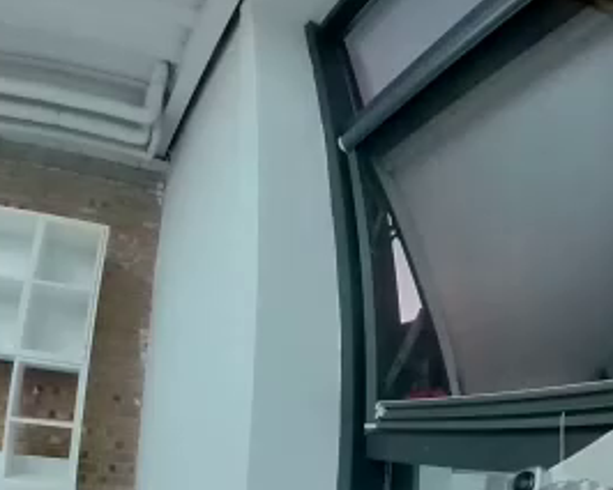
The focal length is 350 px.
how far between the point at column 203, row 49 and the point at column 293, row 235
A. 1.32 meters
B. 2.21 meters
A.
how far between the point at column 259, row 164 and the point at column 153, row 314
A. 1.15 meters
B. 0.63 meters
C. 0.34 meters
A.
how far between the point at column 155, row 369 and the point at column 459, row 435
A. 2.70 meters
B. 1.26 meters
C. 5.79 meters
B.
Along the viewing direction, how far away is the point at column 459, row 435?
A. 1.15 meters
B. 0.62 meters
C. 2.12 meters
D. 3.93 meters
B.
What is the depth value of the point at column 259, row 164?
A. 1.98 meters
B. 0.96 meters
B.
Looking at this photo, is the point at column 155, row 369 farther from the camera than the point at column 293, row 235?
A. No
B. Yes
B.
